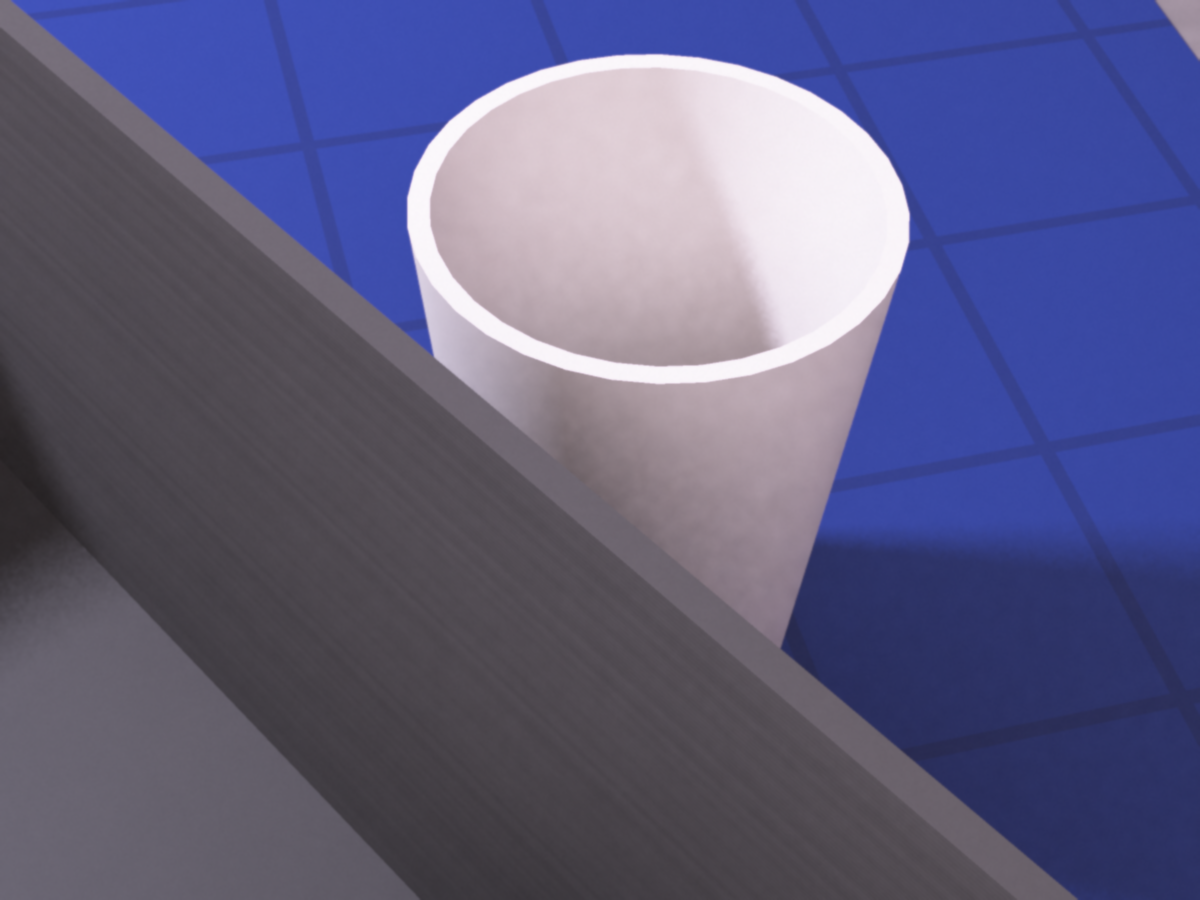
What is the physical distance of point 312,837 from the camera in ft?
1.109

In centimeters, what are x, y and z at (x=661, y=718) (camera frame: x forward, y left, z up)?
(23.6, -0.7, -2.9)

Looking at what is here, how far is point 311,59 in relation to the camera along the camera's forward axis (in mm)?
480

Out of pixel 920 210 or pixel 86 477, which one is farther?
pixel 920 210

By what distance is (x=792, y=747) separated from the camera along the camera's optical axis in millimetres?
217

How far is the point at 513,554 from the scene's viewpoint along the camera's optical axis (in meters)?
0.245

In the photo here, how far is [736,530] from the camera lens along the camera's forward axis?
0.307 m

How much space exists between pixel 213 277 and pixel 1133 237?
0.773ft

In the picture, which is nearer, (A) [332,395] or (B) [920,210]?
(A) [332,395]

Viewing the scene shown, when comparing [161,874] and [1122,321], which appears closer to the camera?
[161,874]

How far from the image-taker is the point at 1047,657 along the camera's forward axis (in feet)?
1.212

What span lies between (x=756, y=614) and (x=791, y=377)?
6.0 centimetres

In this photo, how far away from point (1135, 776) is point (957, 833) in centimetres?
16.0

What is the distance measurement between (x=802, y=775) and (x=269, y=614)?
0.123 m

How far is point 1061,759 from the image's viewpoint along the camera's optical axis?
0.355m

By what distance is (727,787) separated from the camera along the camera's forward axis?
232mm

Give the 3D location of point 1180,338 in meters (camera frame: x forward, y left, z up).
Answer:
(0.424, -0.114, 0.022)

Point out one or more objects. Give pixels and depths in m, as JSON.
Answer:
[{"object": "cup", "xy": [668, 272], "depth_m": 0.346}]
